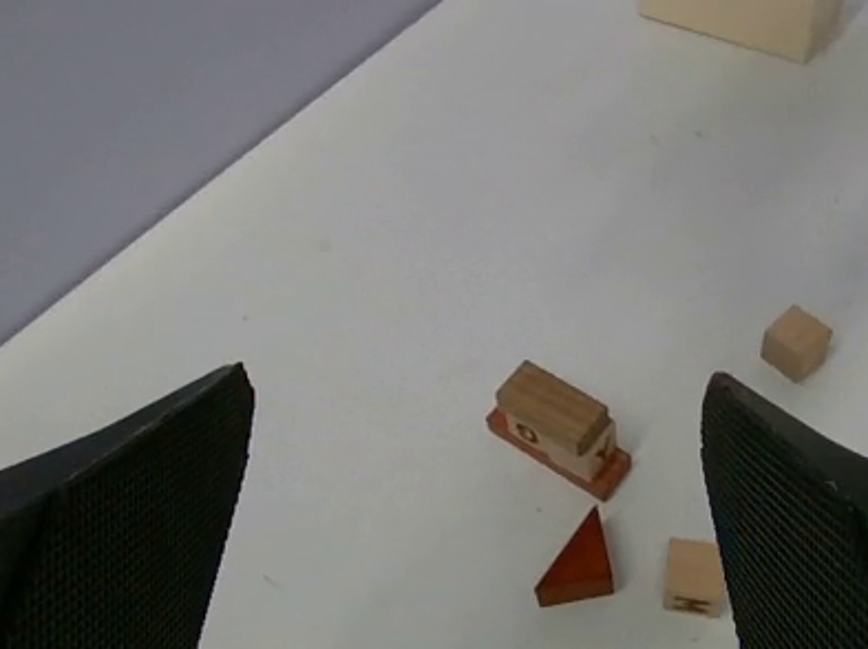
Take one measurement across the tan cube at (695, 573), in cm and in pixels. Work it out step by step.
Actual span ≈ 3.7 cm
Opposite edges: (695, 539), (695, 612)
Apparent span = 612 - 539 = 73 px
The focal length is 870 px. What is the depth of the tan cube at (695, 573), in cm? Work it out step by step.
Depth = focal length · actual span / apparent span = 870 · 3.7 / 73 = 44.1 cm
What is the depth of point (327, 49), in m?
0.790
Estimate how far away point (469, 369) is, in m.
0.581
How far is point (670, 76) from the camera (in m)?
0.750
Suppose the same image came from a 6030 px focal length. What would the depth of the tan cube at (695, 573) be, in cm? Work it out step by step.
Depth = focal length · actual span / apparent span = 6030 · 3.7 / 73 = 305.6 cm
